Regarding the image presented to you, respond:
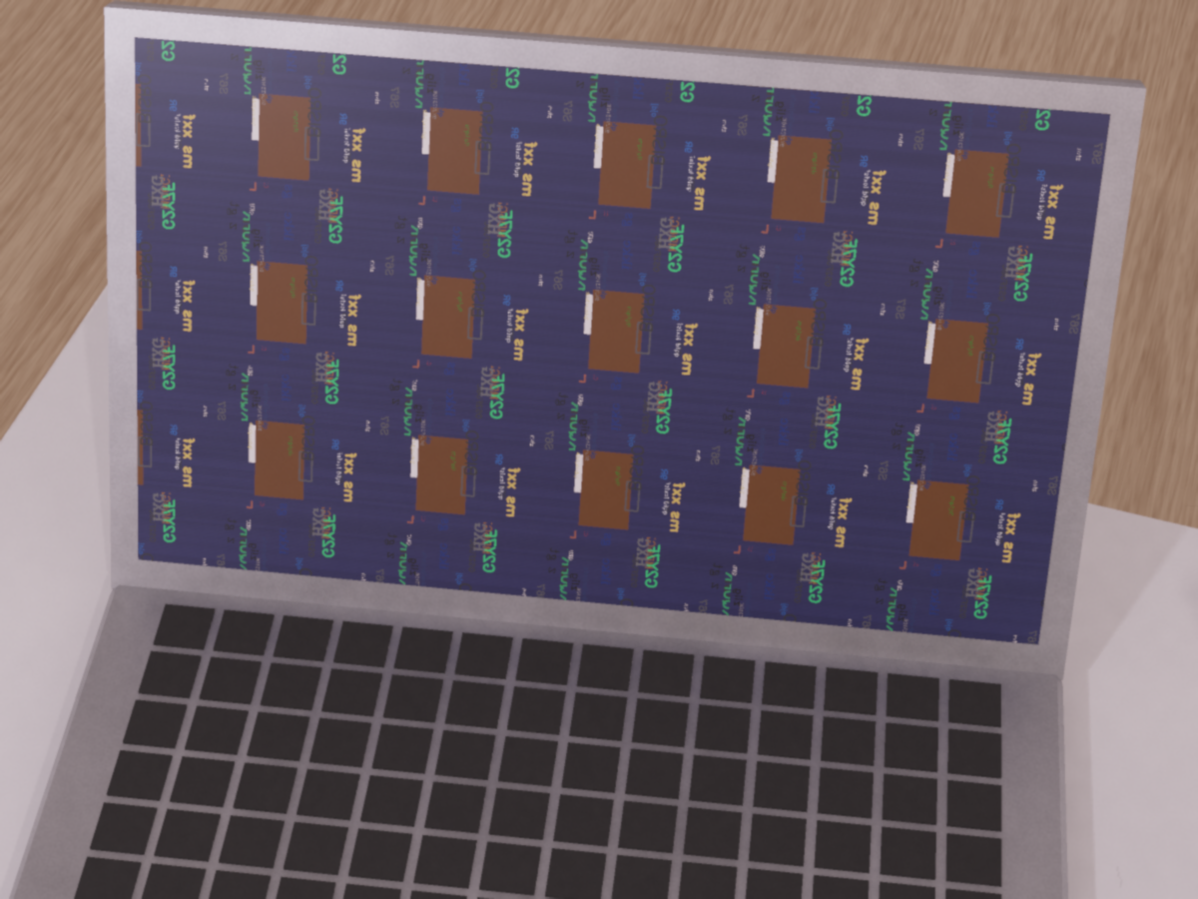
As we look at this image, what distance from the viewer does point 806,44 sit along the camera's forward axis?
2517 millimetres

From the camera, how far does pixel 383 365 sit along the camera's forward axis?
28.35 inches

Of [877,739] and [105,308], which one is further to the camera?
[105,308]

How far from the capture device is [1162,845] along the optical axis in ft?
2.313

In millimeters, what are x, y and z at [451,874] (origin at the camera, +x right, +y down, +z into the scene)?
(-42, 122, 680)

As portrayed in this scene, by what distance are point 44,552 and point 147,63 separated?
0.177 metres

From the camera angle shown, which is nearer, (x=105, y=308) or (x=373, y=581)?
(x=373, y=581)

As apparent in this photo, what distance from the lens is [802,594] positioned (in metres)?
0.732

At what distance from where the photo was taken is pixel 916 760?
709mm

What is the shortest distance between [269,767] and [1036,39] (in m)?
1.980

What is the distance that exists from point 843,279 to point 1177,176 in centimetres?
176.7

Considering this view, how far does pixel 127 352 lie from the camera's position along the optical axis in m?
0.727

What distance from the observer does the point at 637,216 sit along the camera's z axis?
0.697 metres

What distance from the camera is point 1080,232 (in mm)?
686

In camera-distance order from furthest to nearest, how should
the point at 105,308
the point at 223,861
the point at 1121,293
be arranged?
the point at 1121,293
the point at 105,308
the point at 223,861

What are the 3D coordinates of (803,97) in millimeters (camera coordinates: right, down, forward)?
(59, -101, 680)

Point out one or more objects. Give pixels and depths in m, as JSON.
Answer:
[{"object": "laptop", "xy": [585, 467], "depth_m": 0.725}]

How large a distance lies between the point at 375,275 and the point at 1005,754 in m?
0.238
